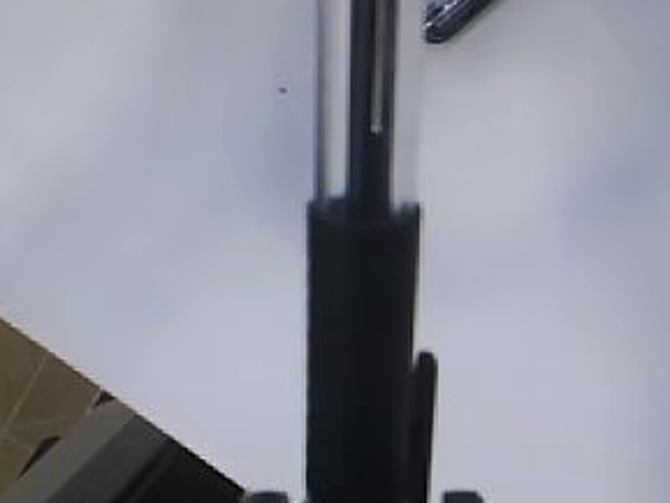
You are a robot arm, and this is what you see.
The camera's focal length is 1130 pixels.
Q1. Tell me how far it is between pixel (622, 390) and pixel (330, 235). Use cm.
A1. ~25.9 centimeters.

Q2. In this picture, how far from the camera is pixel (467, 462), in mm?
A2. ~351 millimeters.

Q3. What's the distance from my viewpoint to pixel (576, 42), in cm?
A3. ~34.0 centimeters.

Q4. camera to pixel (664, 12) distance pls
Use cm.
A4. ~33.3 centimeters.

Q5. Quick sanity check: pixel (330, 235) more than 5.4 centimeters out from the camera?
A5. Yes.

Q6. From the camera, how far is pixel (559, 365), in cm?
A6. ~34.3 centimeters.

